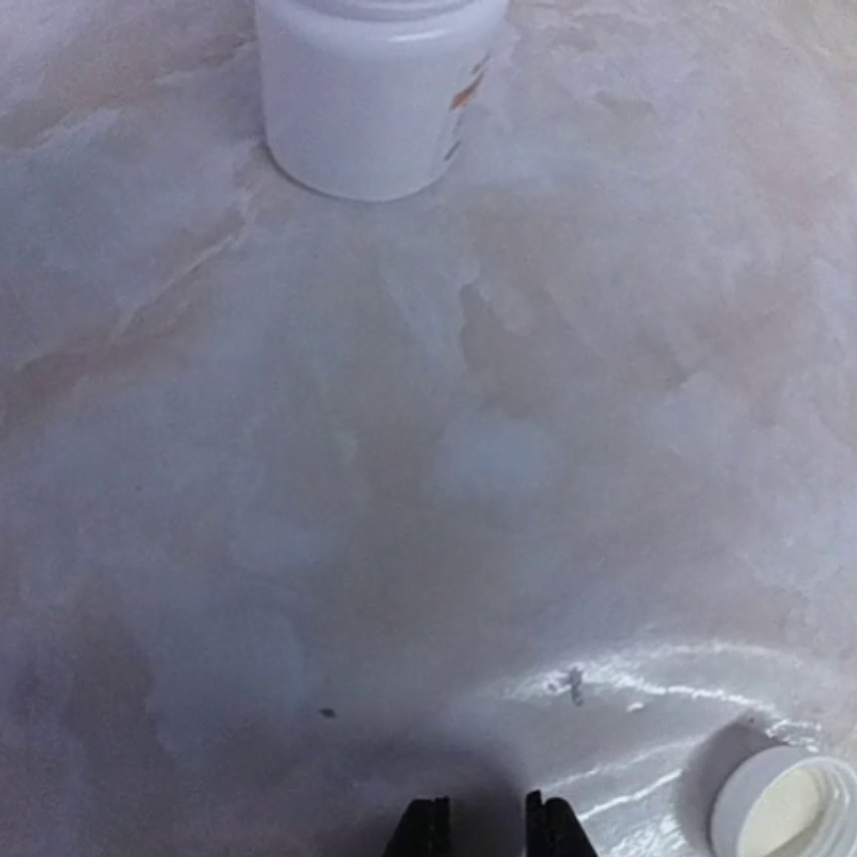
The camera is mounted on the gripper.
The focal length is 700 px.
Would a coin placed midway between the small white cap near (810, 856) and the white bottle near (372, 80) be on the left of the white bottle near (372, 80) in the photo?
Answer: no
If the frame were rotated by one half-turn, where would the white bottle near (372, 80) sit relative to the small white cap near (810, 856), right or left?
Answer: right
